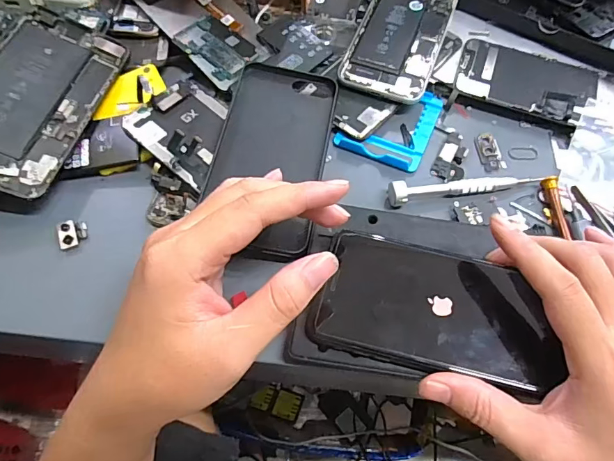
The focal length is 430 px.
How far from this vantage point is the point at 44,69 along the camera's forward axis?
1.112 feet

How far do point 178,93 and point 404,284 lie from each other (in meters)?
0.227

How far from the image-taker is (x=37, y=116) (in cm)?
32.5

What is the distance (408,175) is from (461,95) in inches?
3.68

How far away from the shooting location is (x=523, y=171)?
330 mm

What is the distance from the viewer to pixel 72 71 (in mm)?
348

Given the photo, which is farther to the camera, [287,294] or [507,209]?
[507,209]

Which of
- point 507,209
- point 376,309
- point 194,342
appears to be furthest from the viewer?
point 507,209

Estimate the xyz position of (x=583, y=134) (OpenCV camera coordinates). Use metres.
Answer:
(0.228, -0.079, 0.334)

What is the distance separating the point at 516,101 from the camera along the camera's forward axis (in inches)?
13.86

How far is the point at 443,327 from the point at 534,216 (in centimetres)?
12.9

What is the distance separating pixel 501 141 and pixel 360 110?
12.2 cm

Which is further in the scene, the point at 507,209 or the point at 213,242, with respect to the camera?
the point at 507,209

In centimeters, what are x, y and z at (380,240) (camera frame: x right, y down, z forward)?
(4.9, 0.7, 28.2)

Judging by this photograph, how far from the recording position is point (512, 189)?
0.322m

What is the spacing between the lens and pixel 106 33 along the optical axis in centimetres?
37.2

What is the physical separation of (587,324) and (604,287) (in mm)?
30

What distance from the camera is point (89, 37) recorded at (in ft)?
1.193

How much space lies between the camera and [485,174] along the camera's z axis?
0.333m

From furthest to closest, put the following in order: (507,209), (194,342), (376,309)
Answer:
(507,209), (376,309), (194,342)

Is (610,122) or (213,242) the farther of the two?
(610,122)

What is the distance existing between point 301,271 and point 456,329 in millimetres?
103

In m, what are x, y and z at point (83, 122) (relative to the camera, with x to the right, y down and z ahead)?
(-0.164, -0.080, 0.336)
